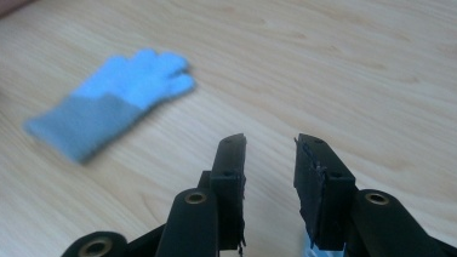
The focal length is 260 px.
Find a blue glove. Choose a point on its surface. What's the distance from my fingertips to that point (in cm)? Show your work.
Where the fingertips would meet: pixel (265, 160), depth ~ 11.2 cm
Blue glove: pixel (142, 80), depth ~ 22.6 cm
Ahead = object depth - fingertip depth = 22.6 - 11.2 = 11.4 cm
Right of the fingertips ~ -9.6 cm
Down from the fingertips ~ -6.2 cm
Distance = sqrt(ahead**2 + right**2 + down**2) = sqrt(11.4**2 + (-9.6)**2 + (-6.2)**2) = 16.1 cm
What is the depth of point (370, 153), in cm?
20.6
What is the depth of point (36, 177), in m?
0.189
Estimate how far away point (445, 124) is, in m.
0.222
